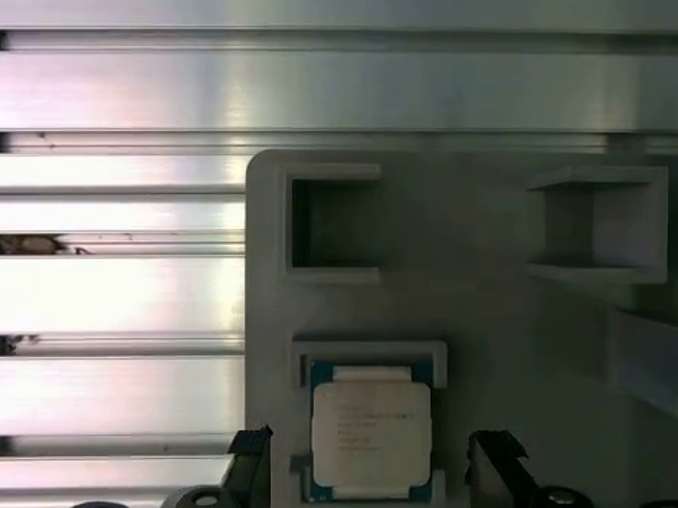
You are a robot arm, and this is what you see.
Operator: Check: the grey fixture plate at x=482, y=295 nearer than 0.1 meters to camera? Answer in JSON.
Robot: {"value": false}
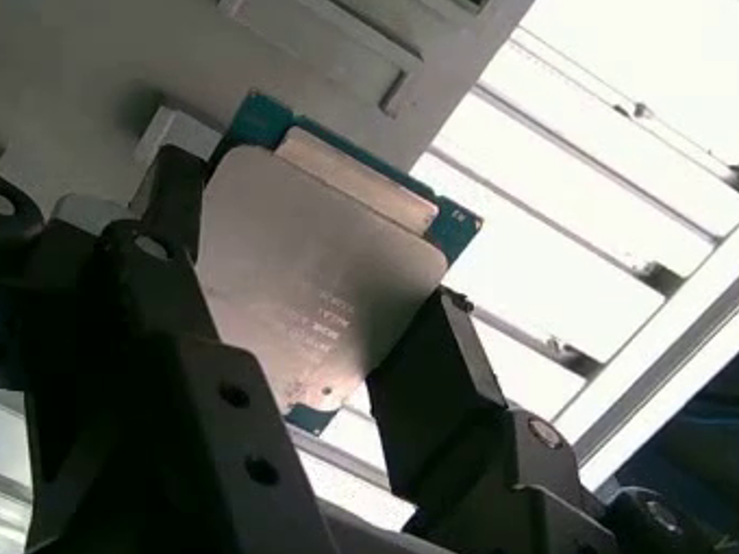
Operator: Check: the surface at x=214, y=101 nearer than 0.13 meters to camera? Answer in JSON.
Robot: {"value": false}
